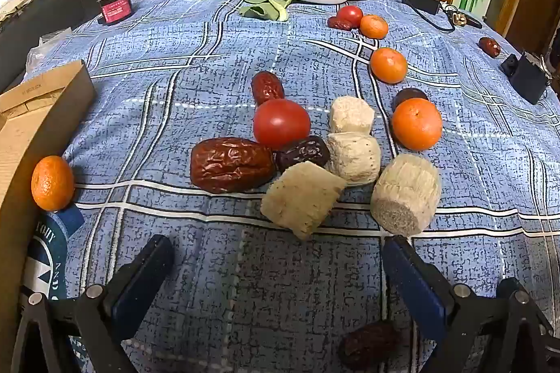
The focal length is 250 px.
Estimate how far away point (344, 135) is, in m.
0.119
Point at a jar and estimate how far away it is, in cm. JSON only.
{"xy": [114, 5], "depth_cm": 28.6}
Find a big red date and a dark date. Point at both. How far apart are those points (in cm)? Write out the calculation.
Big red date: pixel (232, 164), depth: about 11.5 cm
Dark date: pixel (303, 152), depth: about 11.9 cm
Offset across the image: about 3.4 cm
Depth offset = 11.9 - 11.5 = 0.4 cm
Total distance = sqrt(offset across the image^2 + depth offset^2) = sqrt(3.4^2 + 0.4^2) = 3.4 cm
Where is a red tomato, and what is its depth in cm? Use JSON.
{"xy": [281, 123], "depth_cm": 13.1}
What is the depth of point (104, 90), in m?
0.188
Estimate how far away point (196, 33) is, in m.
0.231
